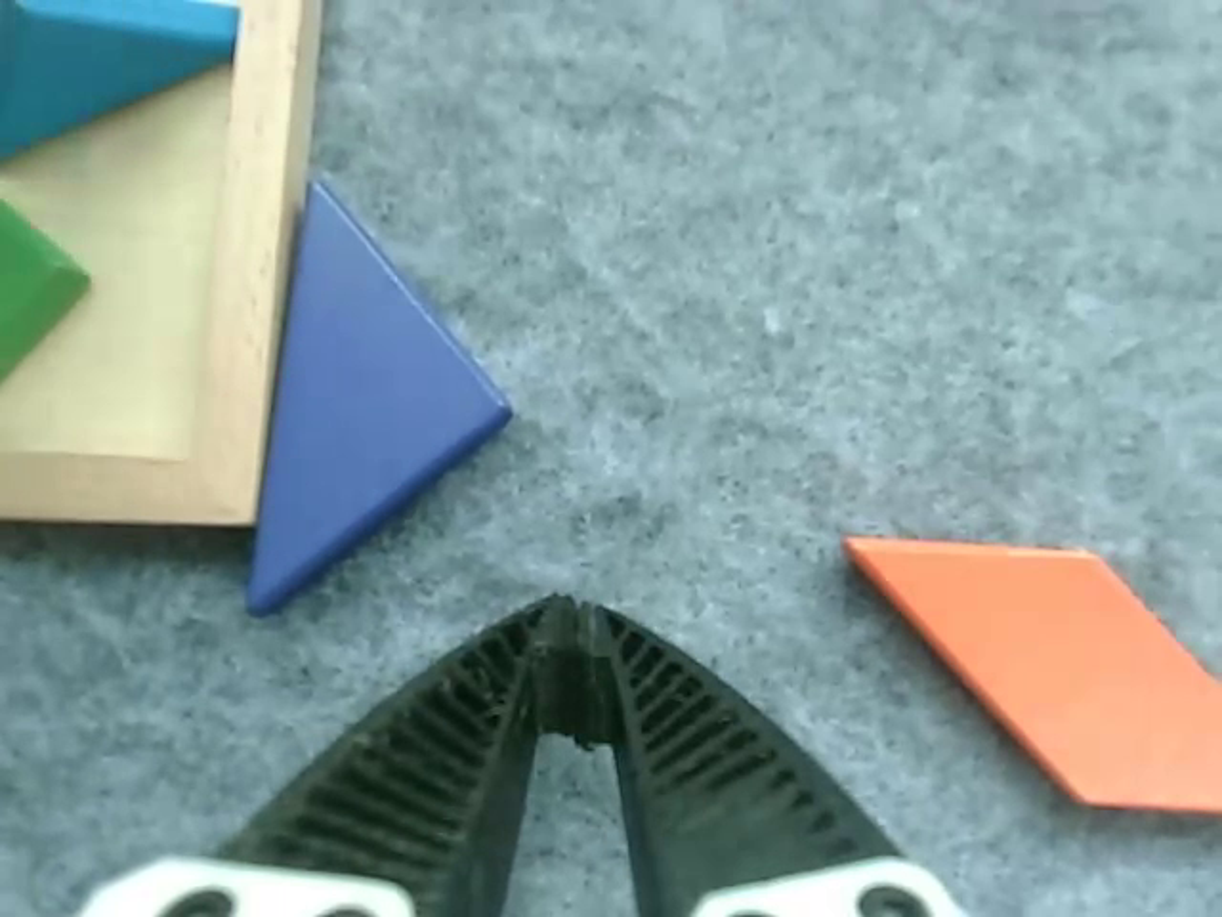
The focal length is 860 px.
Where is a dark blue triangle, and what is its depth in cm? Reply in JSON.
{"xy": [354, 409], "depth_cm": 12.6}
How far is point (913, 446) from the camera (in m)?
0.136
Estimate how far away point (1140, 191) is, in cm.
14.3
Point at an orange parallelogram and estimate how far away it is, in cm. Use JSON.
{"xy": [1060, 660], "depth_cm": 12.4}
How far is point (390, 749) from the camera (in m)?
0.093
